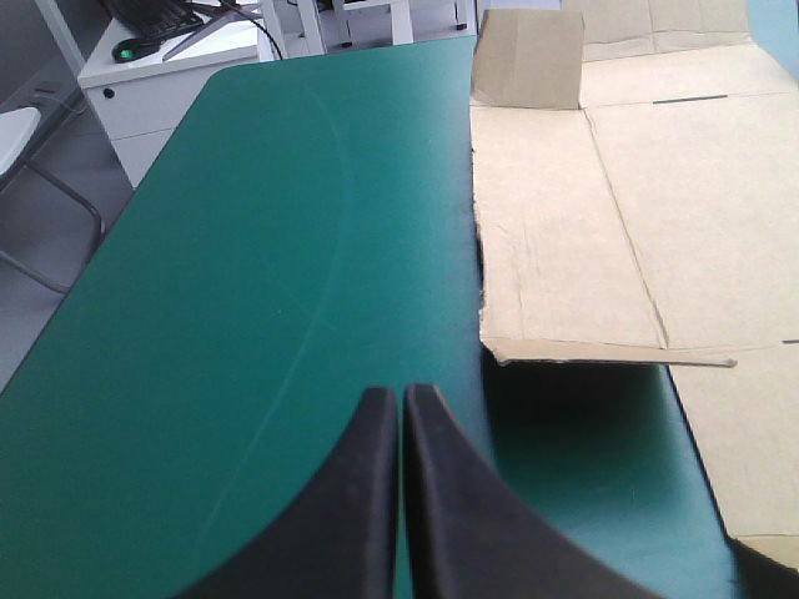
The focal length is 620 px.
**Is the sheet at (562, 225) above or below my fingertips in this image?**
above

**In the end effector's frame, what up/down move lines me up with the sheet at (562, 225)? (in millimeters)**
down 53

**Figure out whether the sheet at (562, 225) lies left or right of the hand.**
right

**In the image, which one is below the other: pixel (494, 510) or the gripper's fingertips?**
pixel (494, 510)

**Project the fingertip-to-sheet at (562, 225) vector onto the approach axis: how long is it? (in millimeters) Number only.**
315

